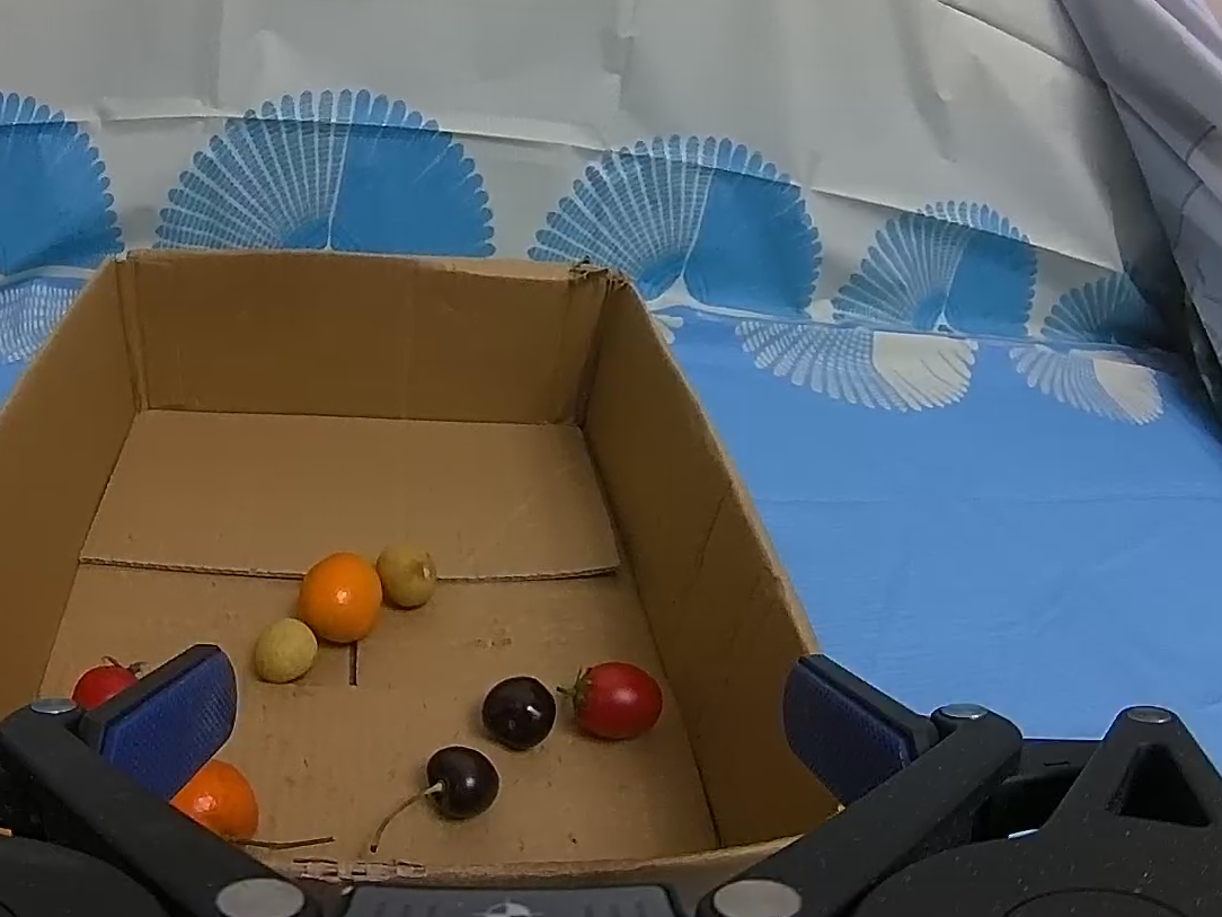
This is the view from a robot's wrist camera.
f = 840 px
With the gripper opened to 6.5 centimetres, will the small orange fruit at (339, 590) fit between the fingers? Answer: yes
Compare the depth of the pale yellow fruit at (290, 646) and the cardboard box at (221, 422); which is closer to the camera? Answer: the pale yellow fruit
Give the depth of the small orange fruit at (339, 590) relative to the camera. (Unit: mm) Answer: 350 millimetres
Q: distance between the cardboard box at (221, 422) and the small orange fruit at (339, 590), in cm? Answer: 17.7 centimetres
